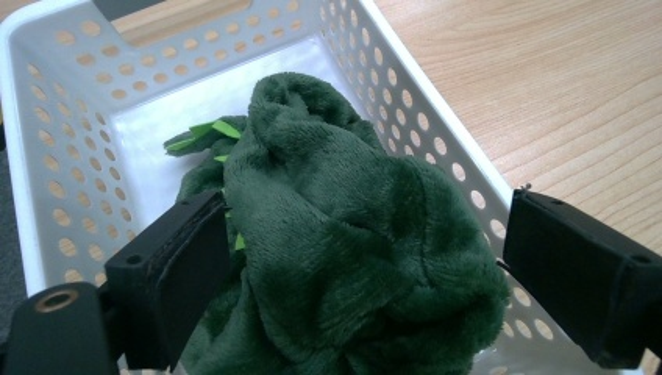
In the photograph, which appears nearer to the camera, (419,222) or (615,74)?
(419,222)

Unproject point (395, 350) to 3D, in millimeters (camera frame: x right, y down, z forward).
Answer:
(25, 63, 130)

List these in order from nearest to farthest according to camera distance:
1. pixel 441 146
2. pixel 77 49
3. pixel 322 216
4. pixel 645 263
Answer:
pixel 645 263
pixel 322 216
pixel 441 146
pixel 77 49

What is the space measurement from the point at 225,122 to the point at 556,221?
15.6 centimetres

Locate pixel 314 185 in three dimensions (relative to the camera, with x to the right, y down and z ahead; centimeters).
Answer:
(-0.7, -0.1, 13.2)

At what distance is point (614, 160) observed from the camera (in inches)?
8.29

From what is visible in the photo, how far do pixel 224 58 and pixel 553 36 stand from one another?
0.778ft

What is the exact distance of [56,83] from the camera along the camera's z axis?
18.2 centimetres

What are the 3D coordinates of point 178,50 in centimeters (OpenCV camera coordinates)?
(-9.5, -8.6, 21.0)

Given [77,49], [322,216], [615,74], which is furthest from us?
[615,74]

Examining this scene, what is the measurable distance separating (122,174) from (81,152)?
0.104 ft

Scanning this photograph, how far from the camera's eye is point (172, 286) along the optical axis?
0.07m

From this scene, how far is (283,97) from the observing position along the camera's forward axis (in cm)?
15.9

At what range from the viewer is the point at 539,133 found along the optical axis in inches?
8.59

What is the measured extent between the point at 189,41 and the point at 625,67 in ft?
0.96

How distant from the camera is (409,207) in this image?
12.3 centimetres

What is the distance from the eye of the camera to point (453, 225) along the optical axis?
12.2 cm

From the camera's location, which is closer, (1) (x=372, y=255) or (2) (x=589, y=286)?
(2) (x=589, y=286)

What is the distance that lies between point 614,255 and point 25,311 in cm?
10.6

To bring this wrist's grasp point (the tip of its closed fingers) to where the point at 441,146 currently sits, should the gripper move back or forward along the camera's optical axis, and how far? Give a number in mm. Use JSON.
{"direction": "forward", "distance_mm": 35}

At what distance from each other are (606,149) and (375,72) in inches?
6.28

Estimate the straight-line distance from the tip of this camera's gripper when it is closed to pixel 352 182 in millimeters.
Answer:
14

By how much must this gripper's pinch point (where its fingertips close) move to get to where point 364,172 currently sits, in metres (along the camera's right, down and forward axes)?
(0.003, -0.013, 0.010)

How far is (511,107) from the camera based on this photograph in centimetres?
22.6

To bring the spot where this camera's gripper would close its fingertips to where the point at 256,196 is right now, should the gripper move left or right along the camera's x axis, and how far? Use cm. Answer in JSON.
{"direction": "left", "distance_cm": 3.6}

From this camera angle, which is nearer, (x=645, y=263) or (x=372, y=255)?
(x=645, y=263)

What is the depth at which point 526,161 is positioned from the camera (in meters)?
0.21
